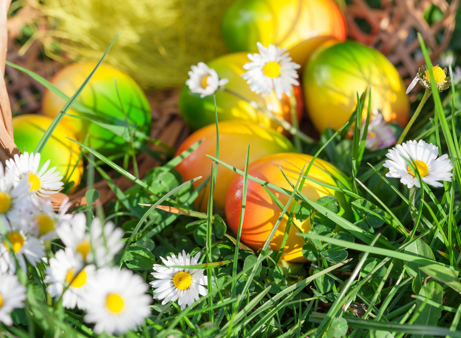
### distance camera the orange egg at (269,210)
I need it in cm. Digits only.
18.7

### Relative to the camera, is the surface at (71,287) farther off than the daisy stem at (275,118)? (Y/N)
N

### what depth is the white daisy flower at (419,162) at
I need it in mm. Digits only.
168

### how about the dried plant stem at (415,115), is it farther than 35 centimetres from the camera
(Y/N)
N

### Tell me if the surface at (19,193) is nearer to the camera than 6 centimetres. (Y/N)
N

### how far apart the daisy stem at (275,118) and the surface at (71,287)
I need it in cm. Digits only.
13.6

